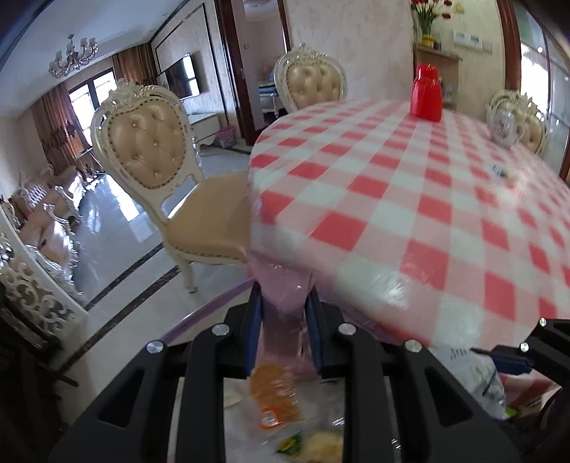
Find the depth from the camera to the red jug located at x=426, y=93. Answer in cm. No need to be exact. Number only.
56
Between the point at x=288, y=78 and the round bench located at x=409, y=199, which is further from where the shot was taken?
point at x=288, y=78
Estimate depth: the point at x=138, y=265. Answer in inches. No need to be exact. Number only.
53
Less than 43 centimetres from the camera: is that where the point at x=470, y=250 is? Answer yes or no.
yes
